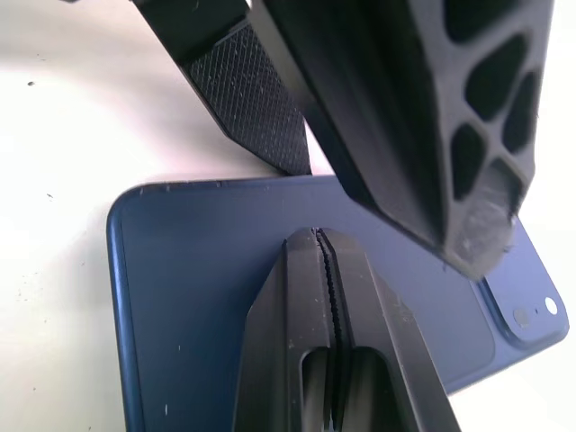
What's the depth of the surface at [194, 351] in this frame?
That's 3 inches.
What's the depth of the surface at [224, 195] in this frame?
That's 4 inches.
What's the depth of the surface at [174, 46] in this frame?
That's 4 inches.
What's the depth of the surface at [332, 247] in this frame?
That's 3 inches.
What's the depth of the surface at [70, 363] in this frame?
That's 3 inches.
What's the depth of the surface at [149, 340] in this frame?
That's 3 inches.
